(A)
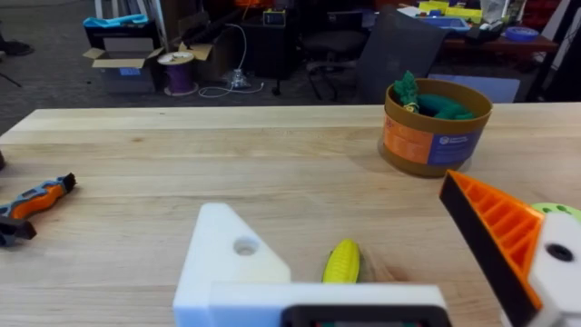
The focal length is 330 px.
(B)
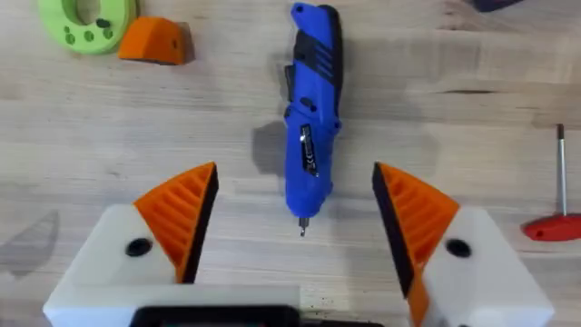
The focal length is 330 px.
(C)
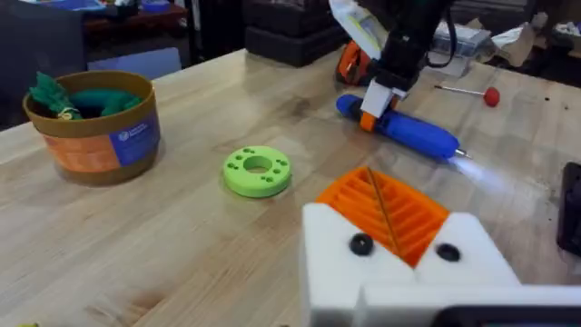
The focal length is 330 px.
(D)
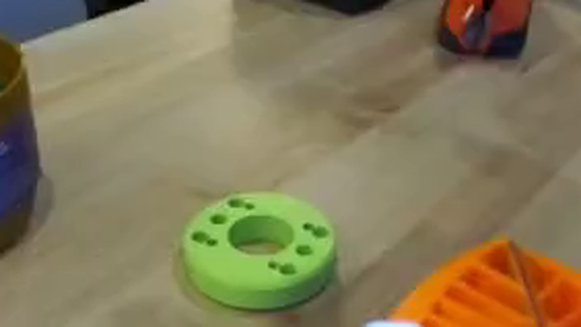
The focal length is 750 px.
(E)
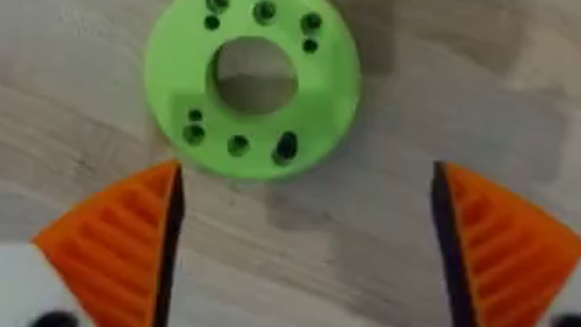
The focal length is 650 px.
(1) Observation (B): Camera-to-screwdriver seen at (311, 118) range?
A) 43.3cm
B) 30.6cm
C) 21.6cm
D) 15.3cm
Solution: B
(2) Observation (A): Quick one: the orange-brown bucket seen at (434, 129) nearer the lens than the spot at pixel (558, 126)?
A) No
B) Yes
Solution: B
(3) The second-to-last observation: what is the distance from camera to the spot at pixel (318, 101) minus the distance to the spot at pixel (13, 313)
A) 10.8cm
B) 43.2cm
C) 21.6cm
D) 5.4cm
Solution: C
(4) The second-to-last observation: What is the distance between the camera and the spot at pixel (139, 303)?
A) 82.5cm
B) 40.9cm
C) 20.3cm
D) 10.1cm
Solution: B
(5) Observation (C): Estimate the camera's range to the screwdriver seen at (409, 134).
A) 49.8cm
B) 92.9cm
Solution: A
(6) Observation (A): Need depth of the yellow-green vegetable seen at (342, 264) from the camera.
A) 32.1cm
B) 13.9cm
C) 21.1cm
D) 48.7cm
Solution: A
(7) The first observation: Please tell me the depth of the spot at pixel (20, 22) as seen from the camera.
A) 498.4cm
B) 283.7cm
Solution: A
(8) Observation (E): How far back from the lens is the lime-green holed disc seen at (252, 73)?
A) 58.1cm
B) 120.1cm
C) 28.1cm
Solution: C
